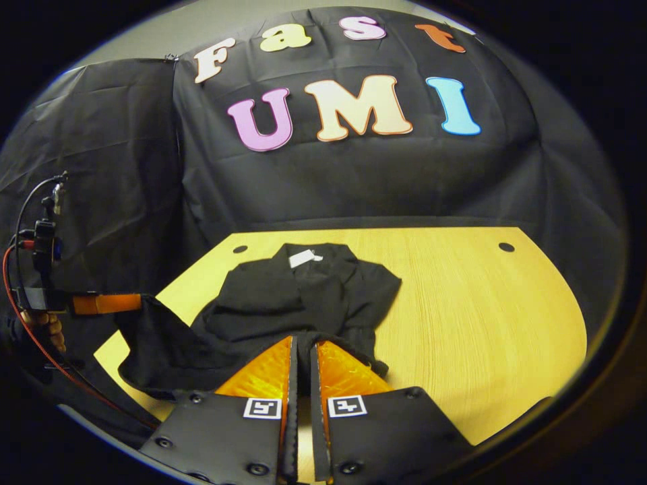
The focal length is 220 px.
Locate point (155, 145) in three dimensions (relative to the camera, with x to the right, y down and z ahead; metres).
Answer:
(-0.751, -0.550, 0.720)

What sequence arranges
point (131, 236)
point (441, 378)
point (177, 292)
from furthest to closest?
point (131, 236) > point (177, 292) > point (441, 378)

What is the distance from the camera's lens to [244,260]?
644mm

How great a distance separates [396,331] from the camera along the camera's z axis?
309 millimetres

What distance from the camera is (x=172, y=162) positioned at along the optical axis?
0.84 meters

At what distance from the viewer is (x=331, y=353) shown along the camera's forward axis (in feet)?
0.37

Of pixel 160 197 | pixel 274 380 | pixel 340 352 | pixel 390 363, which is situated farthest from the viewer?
pixel 160 197

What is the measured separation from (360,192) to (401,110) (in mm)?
419

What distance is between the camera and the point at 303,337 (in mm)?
129

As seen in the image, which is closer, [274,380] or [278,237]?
[274,380]

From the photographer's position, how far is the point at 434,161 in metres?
0.71

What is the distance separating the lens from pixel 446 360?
0.764 ft

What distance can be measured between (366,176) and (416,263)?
18.51 inches

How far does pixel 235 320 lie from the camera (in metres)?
0.34

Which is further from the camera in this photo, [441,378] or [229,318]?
[229,318]

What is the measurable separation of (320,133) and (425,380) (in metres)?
0.88

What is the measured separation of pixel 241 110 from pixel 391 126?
612 millimetres

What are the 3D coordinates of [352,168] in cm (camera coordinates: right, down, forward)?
(11.9, -32.4, 81.5)

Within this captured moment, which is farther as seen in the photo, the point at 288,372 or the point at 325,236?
the point at 325,236

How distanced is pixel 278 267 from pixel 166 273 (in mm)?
675

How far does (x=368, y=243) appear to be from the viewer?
0.63 metres

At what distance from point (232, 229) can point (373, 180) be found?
2.377ft

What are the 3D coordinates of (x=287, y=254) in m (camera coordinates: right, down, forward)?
(-0.100, 0.038, 0.618)
